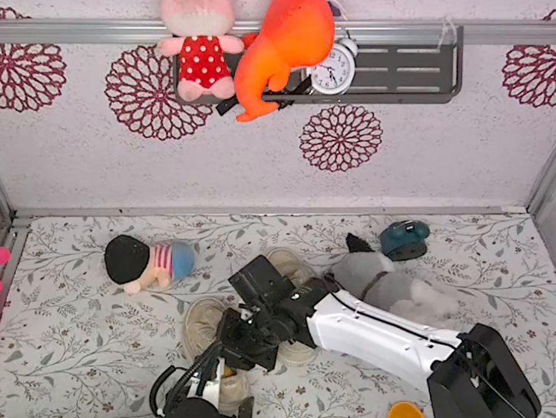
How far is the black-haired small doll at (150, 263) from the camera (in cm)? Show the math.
Real span: about 17.3 cm
Endpoints: (104, 263), (195, 263)
Apparent span = 195 - 104 = 91 px
Focal length: about 560 px
Depth = focal length * real span / apparent span = 560 * 17.3 / 91 = 106.5 cm
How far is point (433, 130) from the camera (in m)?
1.135
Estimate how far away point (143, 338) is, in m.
1.037
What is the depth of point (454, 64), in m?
0.942
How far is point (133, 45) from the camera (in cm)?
98.7
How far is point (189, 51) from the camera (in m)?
0.875
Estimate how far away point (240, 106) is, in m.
0.901
